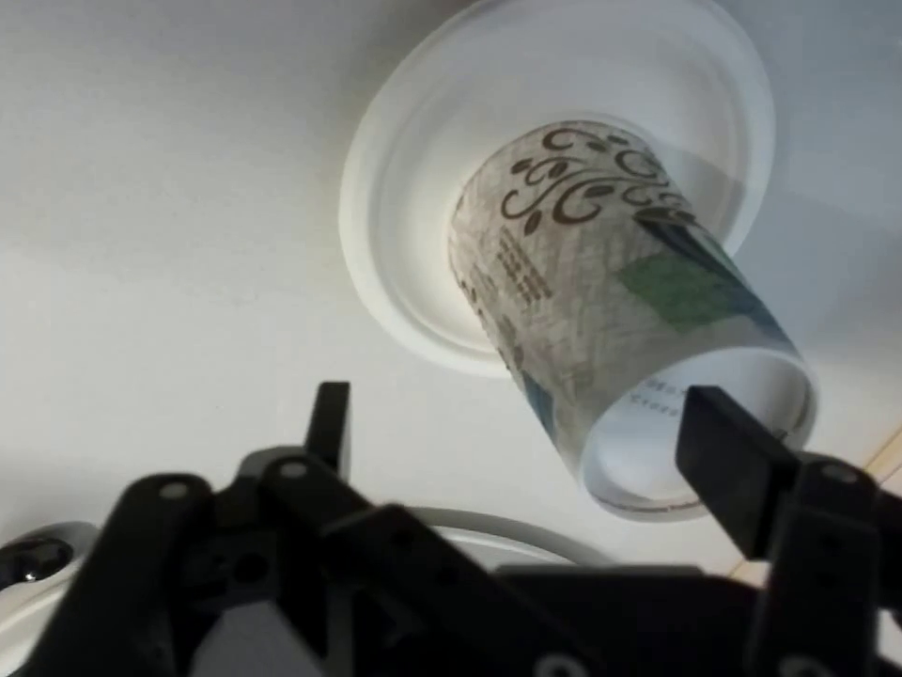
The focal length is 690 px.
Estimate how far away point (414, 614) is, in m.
0.08
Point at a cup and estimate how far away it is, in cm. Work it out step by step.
Location: (626, 318)
Edges: (520, 387), (720, 248)
Apparent span = sqrt((720 - 520)**2 + (387 - 248)**2) = 244 px
Actual span ~ 6.1 cm
Depth = focal length * actual span / apparent span = 690 * 6.1 / 244 = 17.2 cm
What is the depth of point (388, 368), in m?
0.29
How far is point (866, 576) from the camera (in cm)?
8.7
